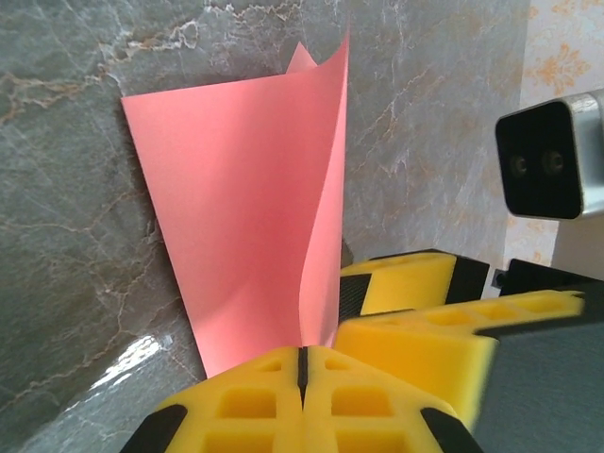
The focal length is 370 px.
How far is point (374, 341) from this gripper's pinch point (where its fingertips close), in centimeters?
1.9

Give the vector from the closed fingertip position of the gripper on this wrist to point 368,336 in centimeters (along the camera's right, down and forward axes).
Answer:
(1.7, -0.6, 0.3)

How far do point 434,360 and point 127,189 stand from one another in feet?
0.267

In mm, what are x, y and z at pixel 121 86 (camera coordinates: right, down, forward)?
(-39, -31, 82)

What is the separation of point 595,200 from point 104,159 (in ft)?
0.473

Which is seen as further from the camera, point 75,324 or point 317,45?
point 317,45

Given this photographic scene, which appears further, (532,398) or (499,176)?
(499,176)

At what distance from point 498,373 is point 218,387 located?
2.35 inches

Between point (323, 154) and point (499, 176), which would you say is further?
point (499, 176)

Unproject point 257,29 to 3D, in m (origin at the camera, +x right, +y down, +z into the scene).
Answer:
(-0.012, -0.059, 0.110)

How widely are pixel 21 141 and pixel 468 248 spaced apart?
0.357 m

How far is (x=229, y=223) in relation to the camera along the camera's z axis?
0.108 meters

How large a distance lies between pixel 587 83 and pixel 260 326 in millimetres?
550

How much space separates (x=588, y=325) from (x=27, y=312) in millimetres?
118

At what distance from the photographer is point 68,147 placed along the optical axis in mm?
76

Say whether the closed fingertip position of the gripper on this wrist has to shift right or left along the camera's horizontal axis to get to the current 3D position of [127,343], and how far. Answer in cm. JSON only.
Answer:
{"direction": "left", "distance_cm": 4.4}

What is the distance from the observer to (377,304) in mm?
153

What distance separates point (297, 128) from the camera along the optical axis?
120 millimetres

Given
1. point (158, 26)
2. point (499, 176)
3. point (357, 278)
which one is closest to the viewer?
point (158, 26)

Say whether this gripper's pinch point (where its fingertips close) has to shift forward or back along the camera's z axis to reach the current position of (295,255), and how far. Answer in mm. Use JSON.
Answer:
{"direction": "forward", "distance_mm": 28}

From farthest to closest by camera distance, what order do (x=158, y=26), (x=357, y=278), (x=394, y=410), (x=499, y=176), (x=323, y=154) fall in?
1. (x=499, y=176)
2. (x=357, y=278)
3. (x=323, y=154)
4. (x=158, y=26)
5. (x=394, y=410)

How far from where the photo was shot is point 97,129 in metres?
0.079

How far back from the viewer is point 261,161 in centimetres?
11.3

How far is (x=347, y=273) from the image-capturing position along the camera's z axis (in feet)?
0.506

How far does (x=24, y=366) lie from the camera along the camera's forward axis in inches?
2.95

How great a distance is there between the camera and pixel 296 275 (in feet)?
0.402

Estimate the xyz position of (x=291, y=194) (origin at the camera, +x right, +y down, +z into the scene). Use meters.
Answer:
(-0.002, -0.011, 0.120)
